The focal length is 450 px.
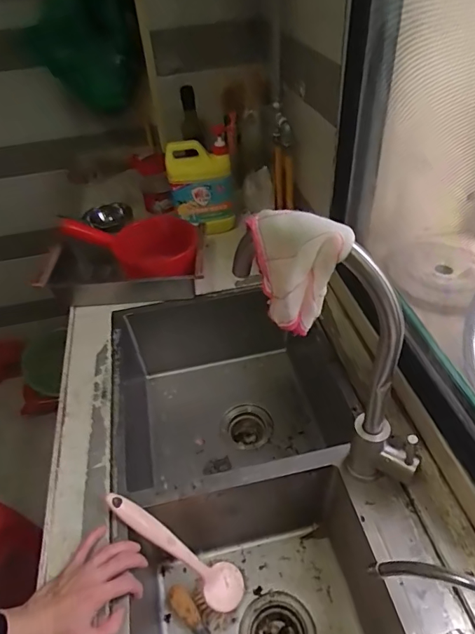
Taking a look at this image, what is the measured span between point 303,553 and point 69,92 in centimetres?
129.2

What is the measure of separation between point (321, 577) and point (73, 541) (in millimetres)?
384

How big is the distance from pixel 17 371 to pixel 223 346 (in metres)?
1.21

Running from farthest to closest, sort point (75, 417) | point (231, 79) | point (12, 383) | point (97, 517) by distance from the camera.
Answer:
1. point (12, 383)
2. point (231, 79)
3. point (75, 417)
4. point (97, 517)

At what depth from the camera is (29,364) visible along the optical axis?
6.159 ft

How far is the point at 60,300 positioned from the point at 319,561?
138.3 centimetres

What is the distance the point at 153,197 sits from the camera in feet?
3.62

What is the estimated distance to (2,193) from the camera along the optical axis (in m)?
1.44

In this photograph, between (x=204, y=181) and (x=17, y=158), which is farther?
(x=17, y=158)

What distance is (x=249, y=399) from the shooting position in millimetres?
985

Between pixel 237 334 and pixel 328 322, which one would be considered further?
pixel 237 334

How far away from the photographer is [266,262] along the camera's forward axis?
0.49m

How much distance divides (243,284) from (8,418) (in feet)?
4.05

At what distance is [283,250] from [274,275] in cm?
4.1

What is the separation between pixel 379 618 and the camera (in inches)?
25.90

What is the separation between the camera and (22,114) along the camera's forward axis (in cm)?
133.7

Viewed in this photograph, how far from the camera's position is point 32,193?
4.716 ft

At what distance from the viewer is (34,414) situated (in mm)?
1689

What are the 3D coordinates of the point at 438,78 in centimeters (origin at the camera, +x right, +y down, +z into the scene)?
(35.8, -42.4, 80.0)

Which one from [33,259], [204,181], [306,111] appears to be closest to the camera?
[306,111]

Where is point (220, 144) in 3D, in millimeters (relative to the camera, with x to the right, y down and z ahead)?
(-38, -378, 990)

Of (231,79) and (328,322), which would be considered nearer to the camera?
(328,322)

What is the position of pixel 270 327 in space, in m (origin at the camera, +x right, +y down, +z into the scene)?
(0.075, 0.023, 1.038)
